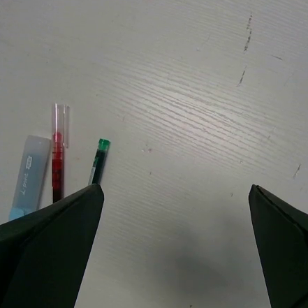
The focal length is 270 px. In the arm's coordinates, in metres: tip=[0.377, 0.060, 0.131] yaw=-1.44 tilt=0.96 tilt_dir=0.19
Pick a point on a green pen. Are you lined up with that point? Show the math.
Green pen: pixel (98, 161)
Spot straight below the gripper: (192, 187)
Gap right in the image ≈ -0.092 m
Gap up in the image ≈ 0.025 m
Image right, in the arm's axes = (cos(yaw), sin(yaw)) = (cos(-1.44), sin(-1.44)) = (0.130, -0.991)
Image up, in the arm's axes = (-sin(yaw), cos(yaw)) = (0.991, 0.130)
Move = gap right × image right + gap up × image up = -0.092 × (0.130, -0.991) + 0.025 × (0.991, 0.130) = (0.013, 0.094) m
Target = tip + move = (0.377, 0.060) + (0.013, 0.094) = (0.390, 0.154) m
Length of the move = √(0.013² + 0.094²) = 0.095 m
Lined up (within 0.02 m)? 0.095 ≥ 0.02, so no
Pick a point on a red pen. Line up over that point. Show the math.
Red pen: pixel (56, 161)
Spot straight below the gripper: (192, 187)
Gap right in the image ≈ -0.136 m
Gap up in the image ≈ 0.025 m
Image right, in the arm's axes = (cos(yaw), sin(yaw)) = (cos(-1.44), sin(-1.44)) = (0.130, -0.991)
Image up, in the arm's axes = (-sin(yaw), cos(yaw)) = (0.991, 0.130)
Move = gap right × image right + gap up × image up = -0.136 × (0.130, -0.991) + 0.025 × (0.991, 0.130) = (0.007, 0.138) m
Target = tip + move = (0.377, 0.060) + (0.007, 0.138) = (0.384, 0.198) m
Length of the move = √(0.007² + 0.138²) = 0.138 m
Lined up before the move (within 0.02 m)? 0.138 ≥ 0.02, so no
